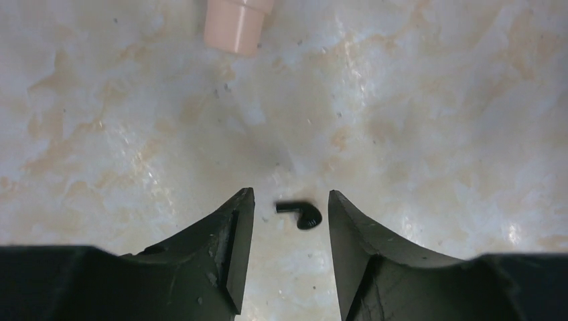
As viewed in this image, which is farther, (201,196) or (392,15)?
(201,196)

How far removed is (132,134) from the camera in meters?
0.161

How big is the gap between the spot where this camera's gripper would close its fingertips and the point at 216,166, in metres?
0.053

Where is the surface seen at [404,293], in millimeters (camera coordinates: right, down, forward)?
(22, 25, 54)

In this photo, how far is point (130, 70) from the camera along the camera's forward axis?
149 mm

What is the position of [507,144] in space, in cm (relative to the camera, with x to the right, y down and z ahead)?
(15.2, -1.1, 19.9)

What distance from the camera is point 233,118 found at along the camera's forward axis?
16.6 centimetres

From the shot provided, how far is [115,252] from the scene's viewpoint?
0.187 m

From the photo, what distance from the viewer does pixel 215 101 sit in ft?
0.529

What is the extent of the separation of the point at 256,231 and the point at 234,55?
0.113 metres

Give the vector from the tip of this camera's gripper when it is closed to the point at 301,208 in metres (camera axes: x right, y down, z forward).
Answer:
(0.008, 0.012, 0.041)

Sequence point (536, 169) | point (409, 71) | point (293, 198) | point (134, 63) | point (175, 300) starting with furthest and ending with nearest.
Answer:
point (536, 169) → point (293, 198) → point (409, 71) → point (134, 63) → point (175, 300)

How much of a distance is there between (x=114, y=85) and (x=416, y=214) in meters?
0.209

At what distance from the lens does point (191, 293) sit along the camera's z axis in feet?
0.213

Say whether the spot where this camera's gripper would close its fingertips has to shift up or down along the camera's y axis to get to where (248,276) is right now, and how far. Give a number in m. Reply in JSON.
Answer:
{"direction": "down", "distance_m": 0.065}

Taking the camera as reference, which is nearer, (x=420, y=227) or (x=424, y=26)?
(x=424, y=26)

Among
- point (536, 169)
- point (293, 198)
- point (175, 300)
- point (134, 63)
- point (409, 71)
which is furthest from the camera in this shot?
point (536, 169)

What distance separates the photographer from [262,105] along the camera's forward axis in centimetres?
16.6

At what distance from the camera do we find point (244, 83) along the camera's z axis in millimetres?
160

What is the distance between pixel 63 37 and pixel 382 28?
6.44 inches

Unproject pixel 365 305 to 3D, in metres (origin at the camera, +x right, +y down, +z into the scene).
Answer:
(0.021, 0.039, 0.078)

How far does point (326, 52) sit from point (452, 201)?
143 millimetres

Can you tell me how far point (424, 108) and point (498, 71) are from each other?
0.051 meters

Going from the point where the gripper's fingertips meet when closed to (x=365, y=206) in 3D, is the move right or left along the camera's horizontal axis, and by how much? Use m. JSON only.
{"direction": "right", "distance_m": 0.053}

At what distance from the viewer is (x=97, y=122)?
156 millimetres

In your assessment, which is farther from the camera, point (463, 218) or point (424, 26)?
point (463, 218)

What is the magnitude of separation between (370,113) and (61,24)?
0.168 m
